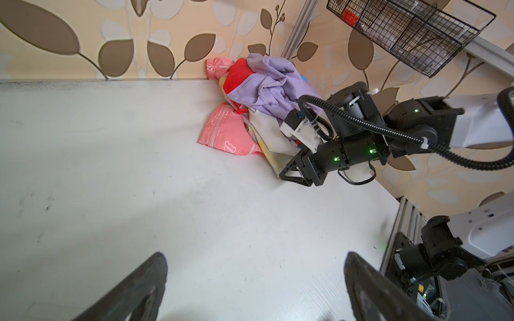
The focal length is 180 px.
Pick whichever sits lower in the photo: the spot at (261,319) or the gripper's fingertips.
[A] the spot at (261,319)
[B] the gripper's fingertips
A
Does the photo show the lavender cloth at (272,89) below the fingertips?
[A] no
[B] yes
A
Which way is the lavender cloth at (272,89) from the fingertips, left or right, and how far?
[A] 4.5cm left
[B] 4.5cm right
B
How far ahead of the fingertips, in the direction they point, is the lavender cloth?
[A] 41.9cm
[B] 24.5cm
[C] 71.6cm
A
